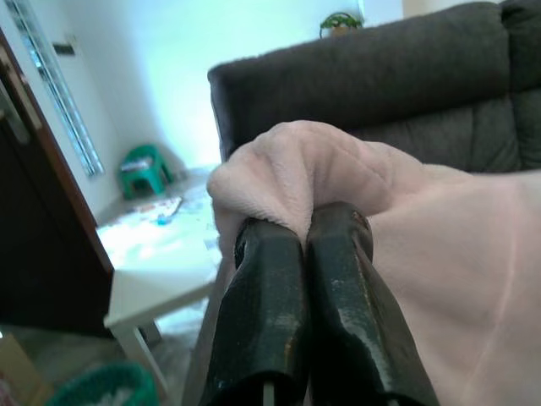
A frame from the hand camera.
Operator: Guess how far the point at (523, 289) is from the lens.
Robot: 9.7 centimetres.
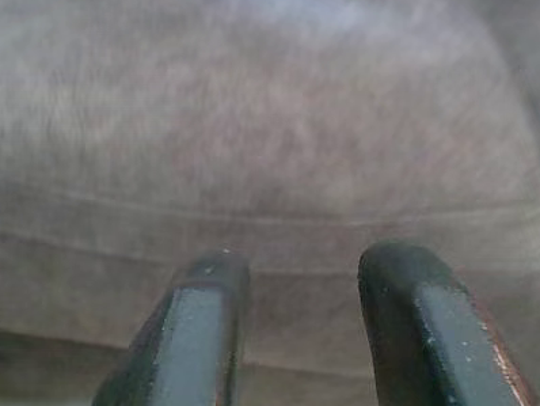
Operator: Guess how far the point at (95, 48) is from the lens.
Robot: 39.3 centimetres.
